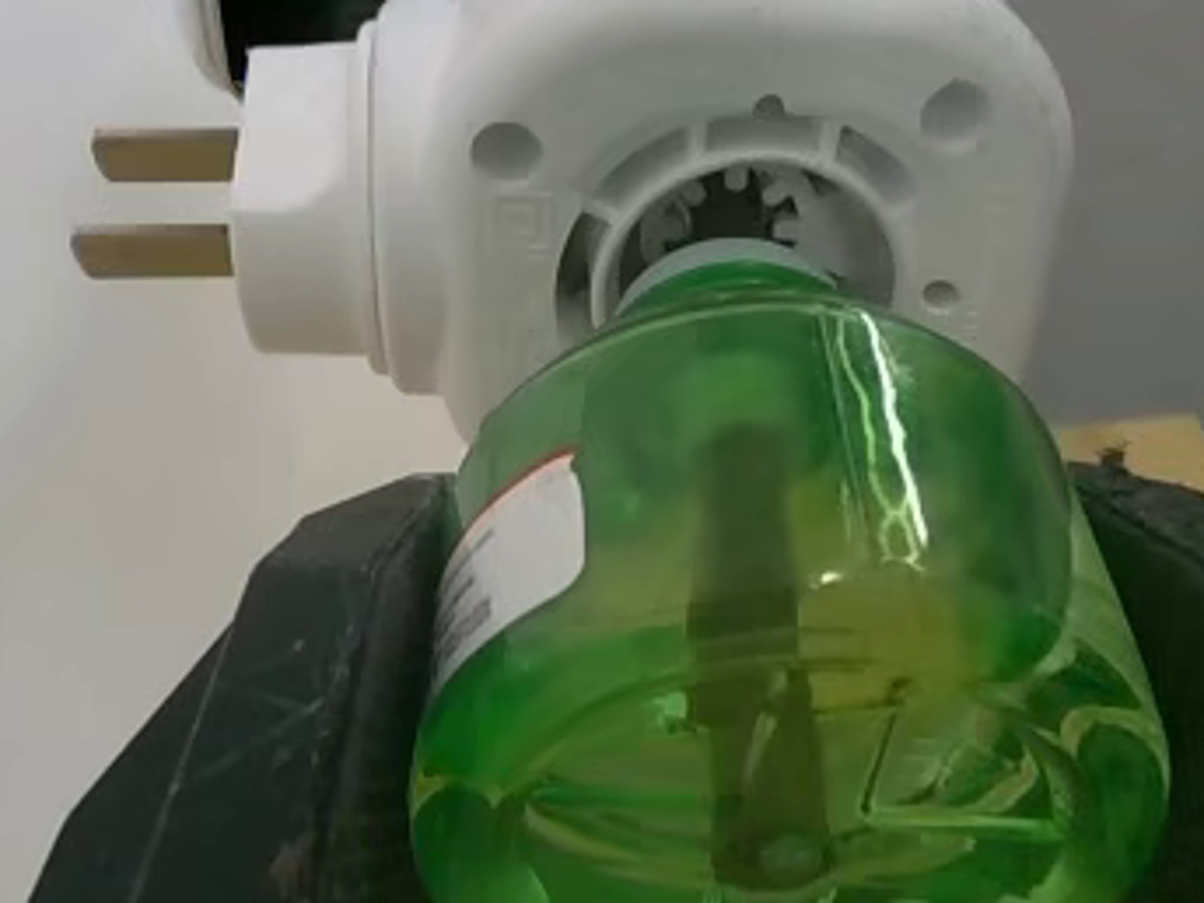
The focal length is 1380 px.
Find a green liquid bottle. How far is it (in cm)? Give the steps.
Location: (792, 750)
Edges: (435, 650), (1124, 625)
Span in the image = √((1124 − 435)² + (650 − 625)²) = 689 px
Physical span ≈ 3.8 cm
Distance from the camera = focal length × physical span / span in the image = 1380 × 3.8 / 689 = 7.6 cm
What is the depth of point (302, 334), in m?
0.131
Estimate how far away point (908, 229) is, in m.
0.121
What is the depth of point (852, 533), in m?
0.071
